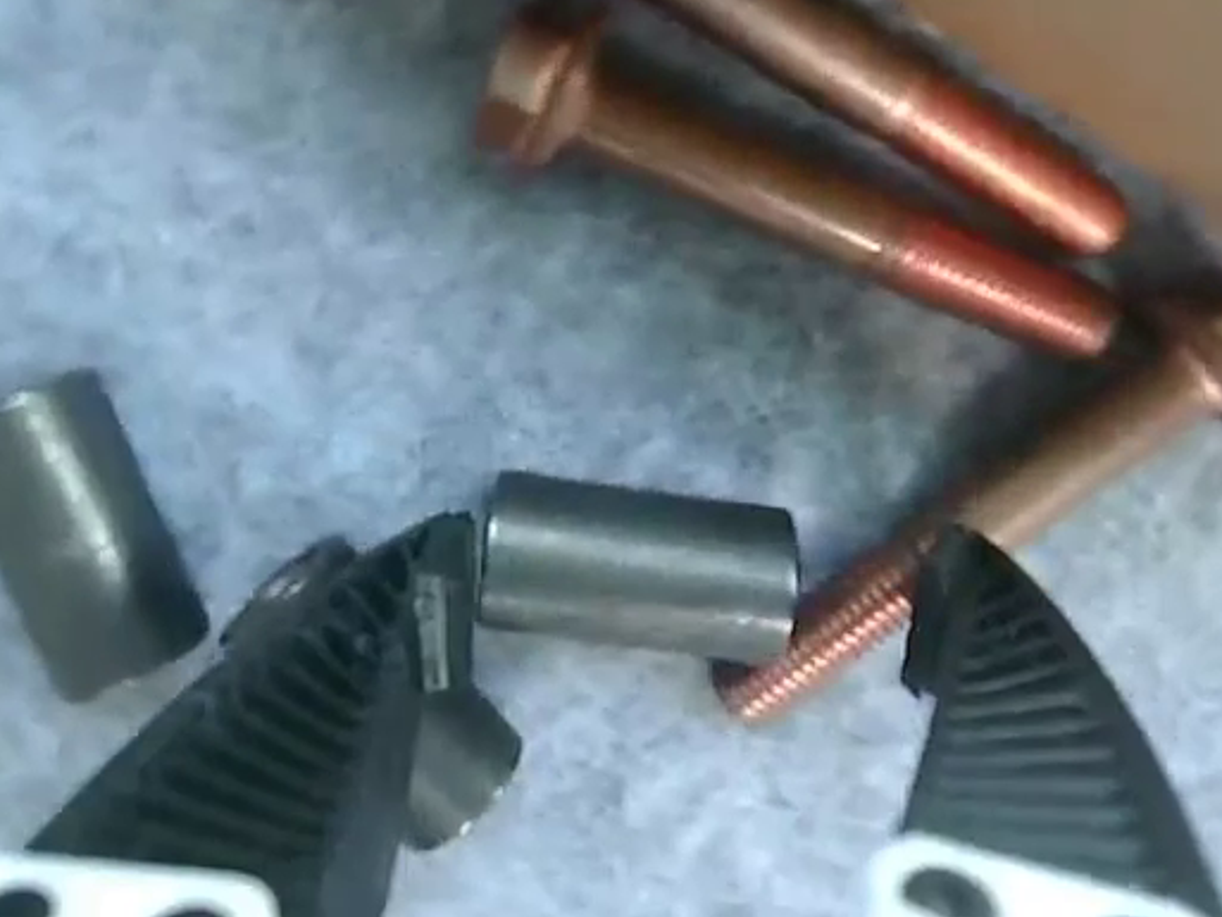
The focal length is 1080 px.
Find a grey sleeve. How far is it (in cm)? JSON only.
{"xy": [639, 565], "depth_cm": 11.0}
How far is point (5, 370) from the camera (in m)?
0.12
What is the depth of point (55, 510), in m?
0.11
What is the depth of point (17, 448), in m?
0.11
